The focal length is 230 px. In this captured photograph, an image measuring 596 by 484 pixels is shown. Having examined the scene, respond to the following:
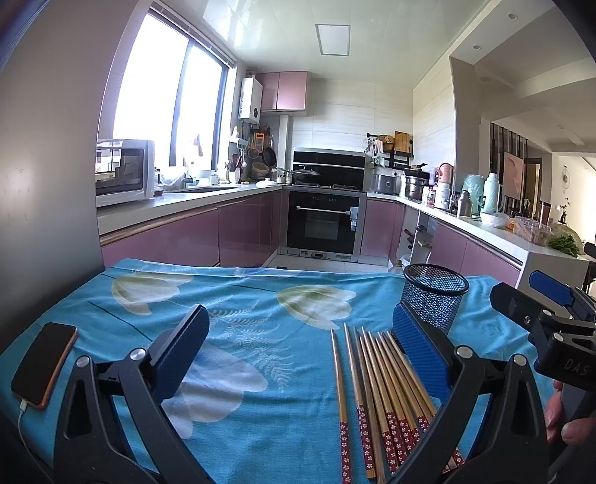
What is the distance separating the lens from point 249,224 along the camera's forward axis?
1.634 meters

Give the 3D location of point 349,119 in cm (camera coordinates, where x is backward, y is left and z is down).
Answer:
(-261.8, -63.3, -155.3)

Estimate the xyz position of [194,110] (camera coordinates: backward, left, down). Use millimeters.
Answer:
(-1707, 979, -1197)

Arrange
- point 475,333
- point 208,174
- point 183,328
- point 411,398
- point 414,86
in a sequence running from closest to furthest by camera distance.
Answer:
point 183,328 → point 411,398 → point 475,333 → point 208,174 → point 414,86

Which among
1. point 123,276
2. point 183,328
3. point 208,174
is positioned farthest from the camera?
point 208,174

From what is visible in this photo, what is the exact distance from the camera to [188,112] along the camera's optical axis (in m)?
1.623

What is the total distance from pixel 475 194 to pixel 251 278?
1.674 meters

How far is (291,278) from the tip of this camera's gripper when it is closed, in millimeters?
294

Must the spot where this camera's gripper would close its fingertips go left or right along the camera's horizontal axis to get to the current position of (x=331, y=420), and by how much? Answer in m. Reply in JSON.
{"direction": "right", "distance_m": 0.028}

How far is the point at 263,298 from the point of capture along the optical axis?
35.7cm

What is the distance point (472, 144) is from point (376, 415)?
6.811 feet

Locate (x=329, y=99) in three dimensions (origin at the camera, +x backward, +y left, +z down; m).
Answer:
(-2.574, -0.385, -1.843)

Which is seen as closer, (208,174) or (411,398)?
(411,398)

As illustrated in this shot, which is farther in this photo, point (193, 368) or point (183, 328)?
point (193, 368)

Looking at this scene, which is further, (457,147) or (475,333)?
(457,147)

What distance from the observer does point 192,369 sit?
0.645ft

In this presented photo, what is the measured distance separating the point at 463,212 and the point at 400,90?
7.292 feet

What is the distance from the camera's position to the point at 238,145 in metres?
2.305

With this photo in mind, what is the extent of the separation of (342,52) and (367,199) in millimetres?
1634

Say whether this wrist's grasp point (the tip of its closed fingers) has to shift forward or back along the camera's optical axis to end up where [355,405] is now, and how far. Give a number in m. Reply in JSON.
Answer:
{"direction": "forward", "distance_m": 0.042}

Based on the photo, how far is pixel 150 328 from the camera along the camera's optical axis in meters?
0.242

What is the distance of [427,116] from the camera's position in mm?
1962

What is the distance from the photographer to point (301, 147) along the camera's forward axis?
274.3cm

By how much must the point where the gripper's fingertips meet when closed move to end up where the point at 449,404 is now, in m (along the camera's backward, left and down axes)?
(0.089, -0.042, 0.011)

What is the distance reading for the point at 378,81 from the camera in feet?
7.564

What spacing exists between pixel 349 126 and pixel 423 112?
0.979m

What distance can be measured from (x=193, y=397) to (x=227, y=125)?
2514 millimetres
